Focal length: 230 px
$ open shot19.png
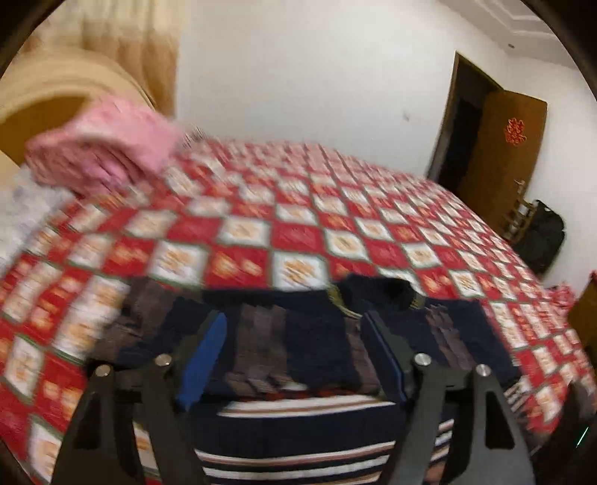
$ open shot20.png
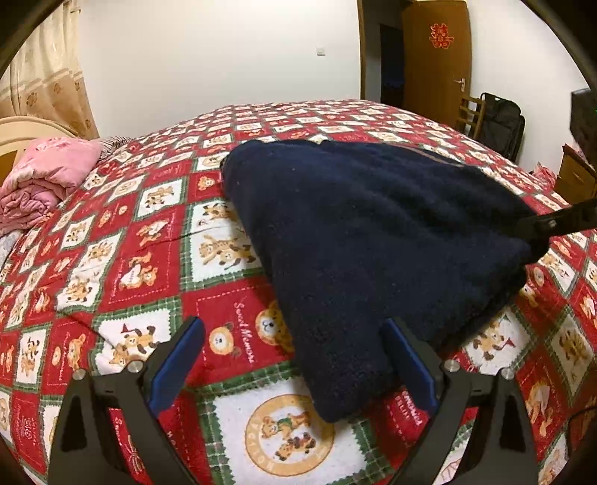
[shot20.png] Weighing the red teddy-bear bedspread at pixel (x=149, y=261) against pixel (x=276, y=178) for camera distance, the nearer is pixel (x=276, y=178).
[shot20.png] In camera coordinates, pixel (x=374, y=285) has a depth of 5 inches.
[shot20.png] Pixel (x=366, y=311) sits 4 inches from the camera.
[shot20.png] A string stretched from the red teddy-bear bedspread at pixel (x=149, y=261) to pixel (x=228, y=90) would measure 75 inches.
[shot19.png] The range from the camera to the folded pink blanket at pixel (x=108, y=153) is 17 inches.
